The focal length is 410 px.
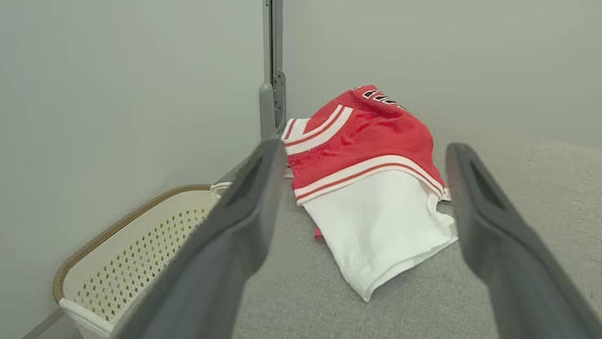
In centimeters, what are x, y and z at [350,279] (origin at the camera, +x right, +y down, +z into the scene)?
(3.8, 8.3, 31.1)

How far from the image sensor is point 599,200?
384mm

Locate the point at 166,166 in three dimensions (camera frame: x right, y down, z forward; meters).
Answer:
(-0.241, -0.008, 0.770)

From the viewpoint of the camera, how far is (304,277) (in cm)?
32.5

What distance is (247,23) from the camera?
85.7 cm

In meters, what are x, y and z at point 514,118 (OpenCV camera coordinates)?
(0.481, -0.114, 0.848)

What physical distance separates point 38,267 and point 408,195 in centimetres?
53.1

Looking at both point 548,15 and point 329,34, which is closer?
point 548,15

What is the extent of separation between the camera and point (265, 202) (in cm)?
8.7

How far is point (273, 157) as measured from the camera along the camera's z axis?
0.097 m

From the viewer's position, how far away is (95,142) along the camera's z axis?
62.5 cm

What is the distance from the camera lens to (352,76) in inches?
39.41

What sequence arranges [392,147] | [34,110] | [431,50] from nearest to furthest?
[392,147]
[34,110]
[431,50]

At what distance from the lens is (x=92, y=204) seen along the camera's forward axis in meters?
0.652

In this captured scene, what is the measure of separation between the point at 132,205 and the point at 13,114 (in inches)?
10.14

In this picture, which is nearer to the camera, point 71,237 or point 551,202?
point 551,202

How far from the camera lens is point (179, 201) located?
79.9cm

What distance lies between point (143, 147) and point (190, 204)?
15.8 cm

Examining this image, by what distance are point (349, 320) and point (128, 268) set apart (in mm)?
550

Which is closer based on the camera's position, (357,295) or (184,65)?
(357,295)

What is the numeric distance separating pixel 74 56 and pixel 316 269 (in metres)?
0.445

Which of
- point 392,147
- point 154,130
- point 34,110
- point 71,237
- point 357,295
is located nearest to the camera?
point 357,295
